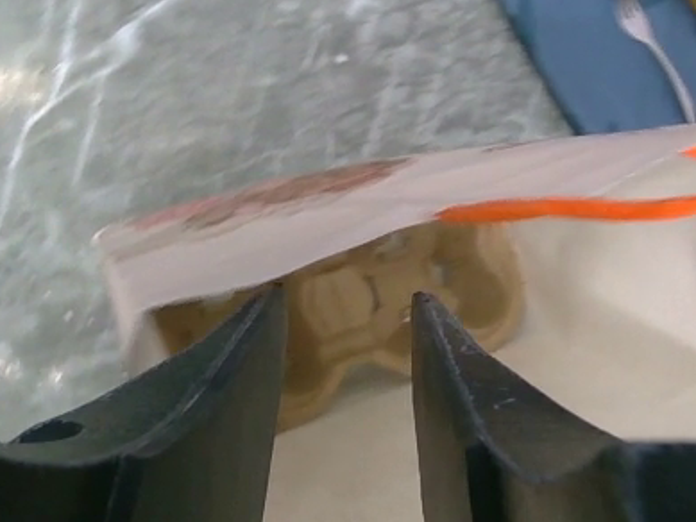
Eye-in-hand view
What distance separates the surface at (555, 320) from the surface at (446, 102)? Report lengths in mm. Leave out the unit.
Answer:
160
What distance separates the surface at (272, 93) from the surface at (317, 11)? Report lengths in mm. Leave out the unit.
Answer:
57
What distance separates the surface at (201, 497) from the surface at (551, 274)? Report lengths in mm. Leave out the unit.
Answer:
304
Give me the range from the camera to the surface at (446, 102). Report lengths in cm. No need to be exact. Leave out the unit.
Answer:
44
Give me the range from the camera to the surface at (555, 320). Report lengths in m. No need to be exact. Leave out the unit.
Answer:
0.37
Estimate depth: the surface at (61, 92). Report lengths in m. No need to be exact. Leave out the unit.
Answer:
0.36
